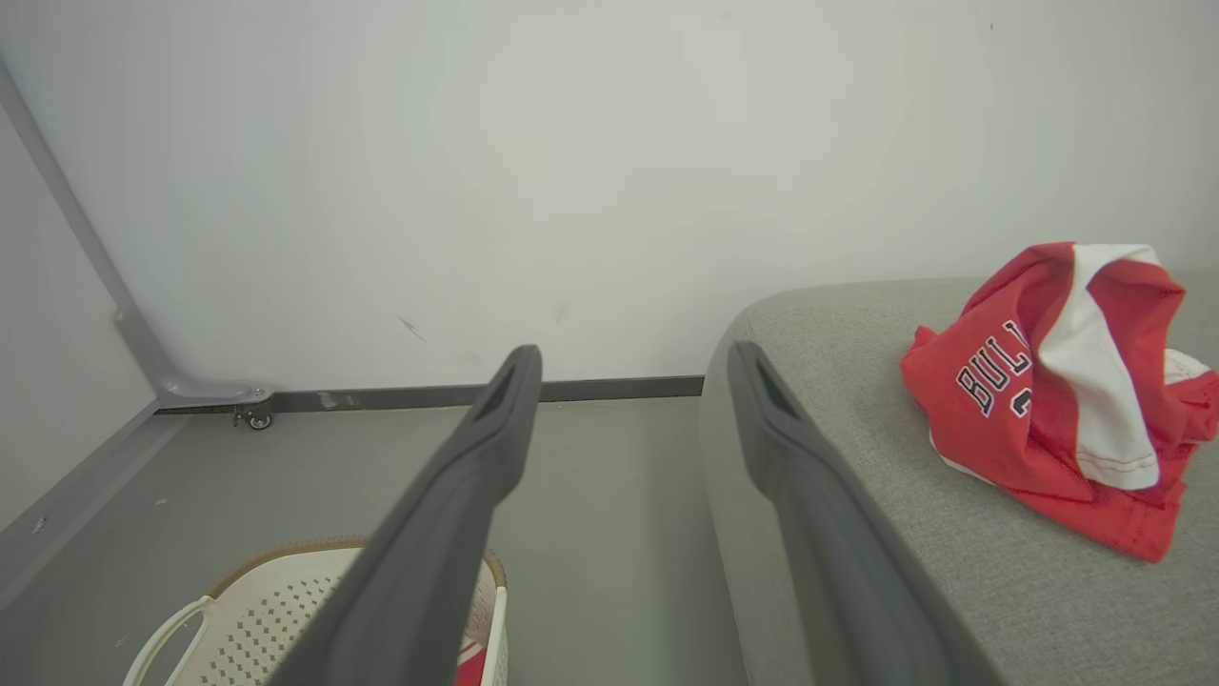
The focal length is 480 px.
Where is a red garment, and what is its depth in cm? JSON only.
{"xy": [1072, 411], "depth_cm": 22.1}
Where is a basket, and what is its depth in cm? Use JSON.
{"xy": [260, 608], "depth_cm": 48.4}
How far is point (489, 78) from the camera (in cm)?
62.4
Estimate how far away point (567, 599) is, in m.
0.59
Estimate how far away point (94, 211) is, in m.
0.72
